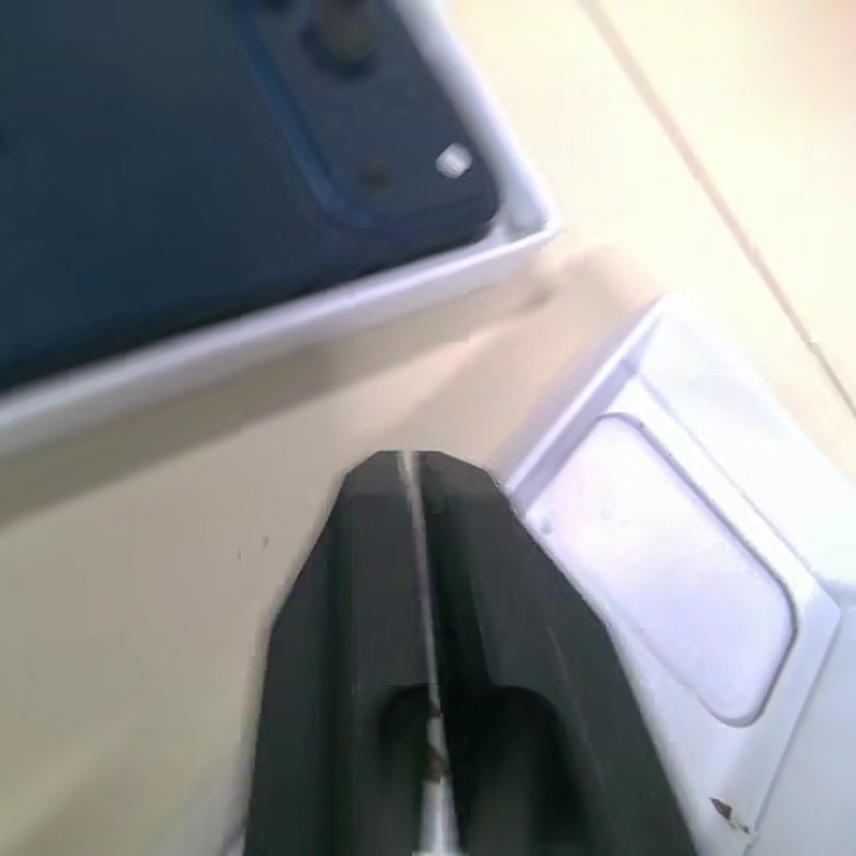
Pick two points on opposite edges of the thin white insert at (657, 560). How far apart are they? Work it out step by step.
Actual size ~ 7.2 cm
Edge pixels: (569, 464), (769, 684)
Size in the image = sqrt((769 - 569)**2 + (684 - 464)**2) = 297 px
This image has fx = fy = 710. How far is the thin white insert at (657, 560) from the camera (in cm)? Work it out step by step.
Depth = focal length * actual size / size in the image = 710 * 7.2 / 297 = 17.2 cm
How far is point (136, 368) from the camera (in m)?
0.123
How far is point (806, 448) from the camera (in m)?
0.173
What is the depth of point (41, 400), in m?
0.115
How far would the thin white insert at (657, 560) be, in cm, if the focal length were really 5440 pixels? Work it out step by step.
Depth = focal length * actual size / size in the image = 5440 * 7.2 / 297 = 131.9 cm
